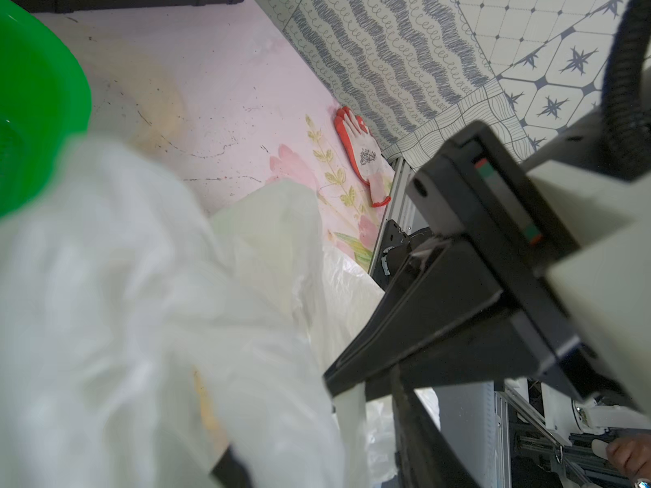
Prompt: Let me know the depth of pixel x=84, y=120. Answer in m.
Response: 0.217 meters

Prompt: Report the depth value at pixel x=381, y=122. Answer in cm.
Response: 68.2 centimeters

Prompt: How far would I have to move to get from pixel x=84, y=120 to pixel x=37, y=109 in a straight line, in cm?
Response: 7.1 centimeters

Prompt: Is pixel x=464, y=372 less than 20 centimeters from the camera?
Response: Yes

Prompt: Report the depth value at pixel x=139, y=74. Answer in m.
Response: 0.347 meters

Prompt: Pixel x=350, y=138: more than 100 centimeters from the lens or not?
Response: No

